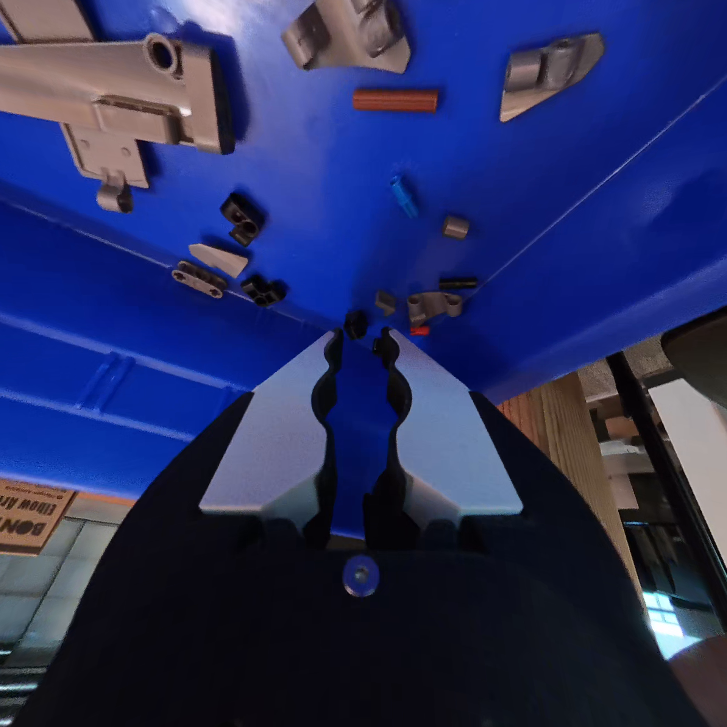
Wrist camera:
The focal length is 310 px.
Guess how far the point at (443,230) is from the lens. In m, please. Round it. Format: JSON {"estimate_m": 0.12}
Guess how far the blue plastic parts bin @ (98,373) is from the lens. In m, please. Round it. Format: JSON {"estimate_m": 0.12}
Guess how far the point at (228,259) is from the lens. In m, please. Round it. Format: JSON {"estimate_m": 0.14}
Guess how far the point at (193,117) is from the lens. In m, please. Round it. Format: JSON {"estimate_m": 0.09}
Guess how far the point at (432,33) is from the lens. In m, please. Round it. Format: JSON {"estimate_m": 0.08}
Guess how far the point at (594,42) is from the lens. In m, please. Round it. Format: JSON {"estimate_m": 0.07}
